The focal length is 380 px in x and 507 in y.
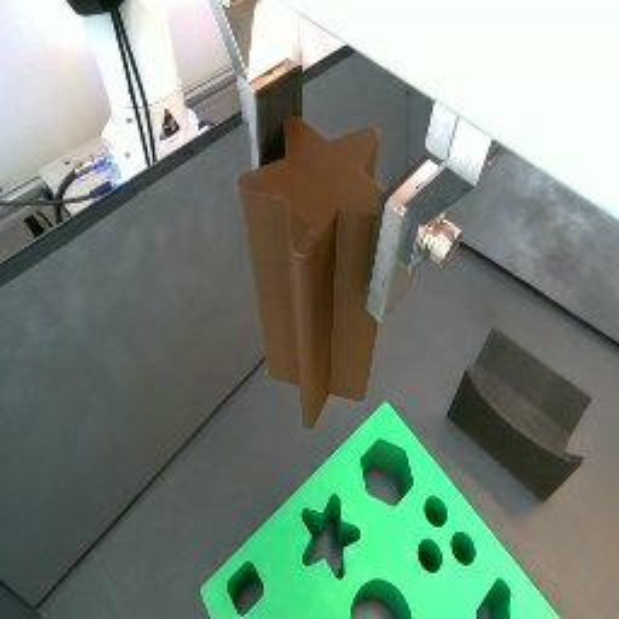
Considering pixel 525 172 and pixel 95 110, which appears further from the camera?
pixel 95 110

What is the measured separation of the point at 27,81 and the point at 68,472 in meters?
0.600

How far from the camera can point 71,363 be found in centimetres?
37.6

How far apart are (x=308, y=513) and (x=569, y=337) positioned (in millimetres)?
415

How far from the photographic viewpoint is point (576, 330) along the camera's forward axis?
52.8 cm

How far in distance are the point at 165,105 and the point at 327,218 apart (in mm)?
540

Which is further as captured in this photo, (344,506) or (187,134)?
(187,134)

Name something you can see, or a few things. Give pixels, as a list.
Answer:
- green board [259, 581]

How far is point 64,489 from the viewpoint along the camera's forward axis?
1.219 ft

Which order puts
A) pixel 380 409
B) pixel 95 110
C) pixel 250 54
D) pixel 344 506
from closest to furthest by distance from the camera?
pixel 250 54
pixel 344 506
pixel 380 409
pixel 95 110

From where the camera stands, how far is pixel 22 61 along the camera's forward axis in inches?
26.49

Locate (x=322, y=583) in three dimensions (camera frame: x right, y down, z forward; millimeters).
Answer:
(18, 177, 327)

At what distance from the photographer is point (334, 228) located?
0.410 feet

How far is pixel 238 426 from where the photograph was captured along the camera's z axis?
0.457m

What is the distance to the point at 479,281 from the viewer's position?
0.575 metres

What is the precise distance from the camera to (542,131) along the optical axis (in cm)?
6.5

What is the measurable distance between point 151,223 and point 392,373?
1.067 ft

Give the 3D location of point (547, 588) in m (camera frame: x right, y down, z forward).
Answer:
(0.240, 0.203, 0.367)
